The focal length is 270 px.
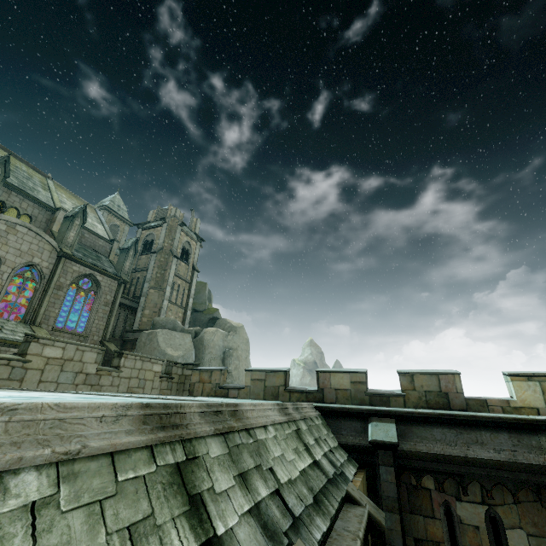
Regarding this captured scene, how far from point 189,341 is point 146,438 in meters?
26.6

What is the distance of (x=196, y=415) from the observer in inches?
140

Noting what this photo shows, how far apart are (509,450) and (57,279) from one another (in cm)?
2847

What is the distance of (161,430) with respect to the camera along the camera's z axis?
286cm

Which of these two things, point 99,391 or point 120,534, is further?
point 99,391

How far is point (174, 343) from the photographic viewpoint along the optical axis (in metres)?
26.6

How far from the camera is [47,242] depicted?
22172mm

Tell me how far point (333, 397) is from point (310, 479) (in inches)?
312

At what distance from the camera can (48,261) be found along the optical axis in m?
22.1

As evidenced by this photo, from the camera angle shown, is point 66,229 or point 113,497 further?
point 66,229

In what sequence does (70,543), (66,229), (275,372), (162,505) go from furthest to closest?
(66,229) → (275,372) → (162,505) → (70,543)

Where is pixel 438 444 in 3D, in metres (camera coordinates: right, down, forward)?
(4.57, 4.76, 7.56)

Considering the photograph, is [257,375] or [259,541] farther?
[257,375]

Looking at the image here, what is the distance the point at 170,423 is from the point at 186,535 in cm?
101

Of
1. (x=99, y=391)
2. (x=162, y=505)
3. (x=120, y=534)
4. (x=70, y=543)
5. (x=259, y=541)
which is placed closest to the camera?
(x=70, y=543)

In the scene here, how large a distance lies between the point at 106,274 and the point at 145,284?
14.6ft

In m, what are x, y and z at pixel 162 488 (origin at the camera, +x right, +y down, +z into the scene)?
(-0.98, 1.90, 2.41)

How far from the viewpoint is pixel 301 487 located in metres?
4.45

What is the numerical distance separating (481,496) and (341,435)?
3596mm

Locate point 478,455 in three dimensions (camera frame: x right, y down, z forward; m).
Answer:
(5.33, 4.73, 7.09)

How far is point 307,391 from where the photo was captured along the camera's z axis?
12.8 metres

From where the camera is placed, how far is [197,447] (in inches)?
122

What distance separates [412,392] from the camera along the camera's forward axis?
11.3m
